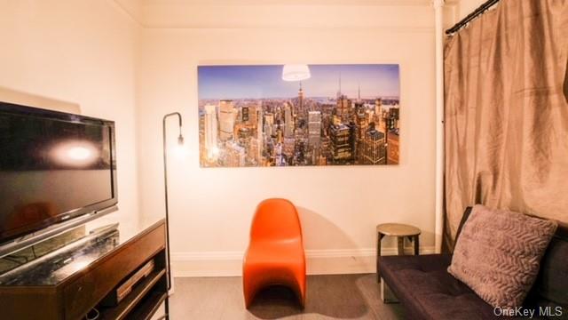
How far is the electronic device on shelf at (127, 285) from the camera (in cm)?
162.5
